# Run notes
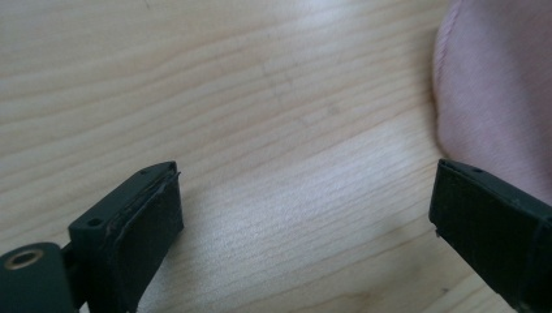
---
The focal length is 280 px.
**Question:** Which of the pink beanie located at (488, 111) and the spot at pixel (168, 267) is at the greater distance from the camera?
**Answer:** pink beanie located at (488, 111)

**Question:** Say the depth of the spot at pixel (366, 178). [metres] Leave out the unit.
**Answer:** 0.111

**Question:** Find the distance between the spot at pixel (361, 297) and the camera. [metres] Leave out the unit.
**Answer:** 0.092

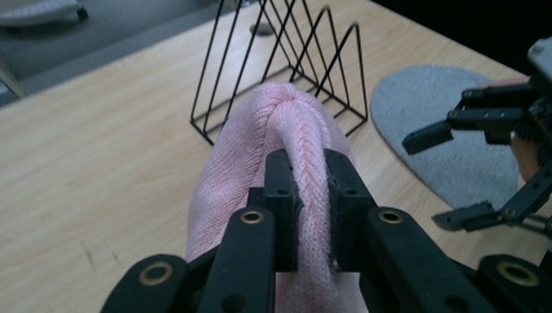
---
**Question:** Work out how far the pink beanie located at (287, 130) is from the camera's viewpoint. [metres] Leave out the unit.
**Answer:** 0.114

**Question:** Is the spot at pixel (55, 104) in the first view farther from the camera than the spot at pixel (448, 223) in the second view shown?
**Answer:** No.

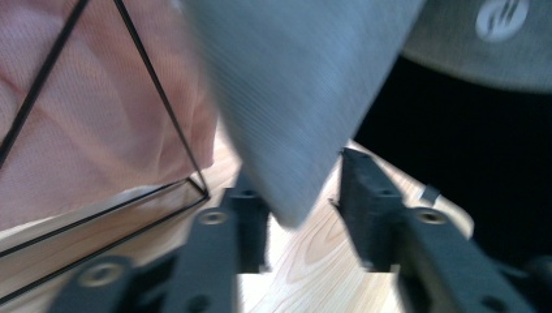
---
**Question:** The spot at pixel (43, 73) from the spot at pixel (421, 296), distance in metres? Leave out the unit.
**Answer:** 0.157

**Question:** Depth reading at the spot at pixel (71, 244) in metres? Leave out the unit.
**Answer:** 0.203

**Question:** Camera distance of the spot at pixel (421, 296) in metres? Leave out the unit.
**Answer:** 0.067

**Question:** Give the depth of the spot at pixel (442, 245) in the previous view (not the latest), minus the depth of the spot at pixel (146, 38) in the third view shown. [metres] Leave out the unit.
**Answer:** 0.148

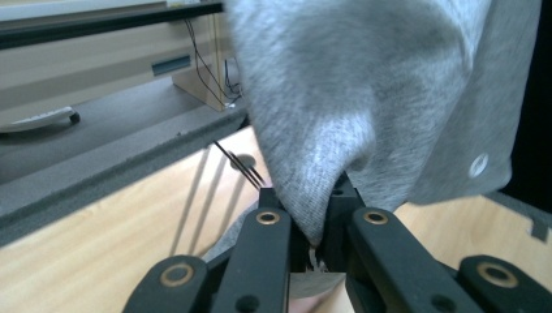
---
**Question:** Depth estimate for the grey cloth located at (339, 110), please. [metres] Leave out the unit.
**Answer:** 0.092

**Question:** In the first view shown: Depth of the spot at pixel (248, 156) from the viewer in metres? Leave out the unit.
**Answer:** 0.111

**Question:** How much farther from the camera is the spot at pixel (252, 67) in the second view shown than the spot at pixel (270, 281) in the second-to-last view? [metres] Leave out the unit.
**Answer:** 0.232

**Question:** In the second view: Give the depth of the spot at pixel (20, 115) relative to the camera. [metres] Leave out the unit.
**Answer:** 0.388

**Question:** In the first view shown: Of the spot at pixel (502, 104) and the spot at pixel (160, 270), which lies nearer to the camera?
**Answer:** spot at pixel (160, 270)

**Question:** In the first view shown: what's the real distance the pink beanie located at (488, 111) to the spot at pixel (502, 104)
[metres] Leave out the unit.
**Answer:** 0.009

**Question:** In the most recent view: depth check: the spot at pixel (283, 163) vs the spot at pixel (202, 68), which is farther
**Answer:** spot at pixel (202, 68)

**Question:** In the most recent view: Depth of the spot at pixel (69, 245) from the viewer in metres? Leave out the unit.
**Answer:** 0.391

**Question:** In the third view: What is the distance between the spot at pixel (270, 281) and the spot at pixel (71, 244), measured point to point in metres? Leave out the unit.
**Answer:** 0.151

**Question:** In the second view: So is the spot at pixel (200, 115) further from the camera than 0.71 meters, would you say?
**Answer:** No.

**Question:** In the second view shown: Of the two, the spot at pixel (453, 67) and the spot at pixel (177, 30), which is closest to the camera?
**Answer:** spot at pixel (453, 67)

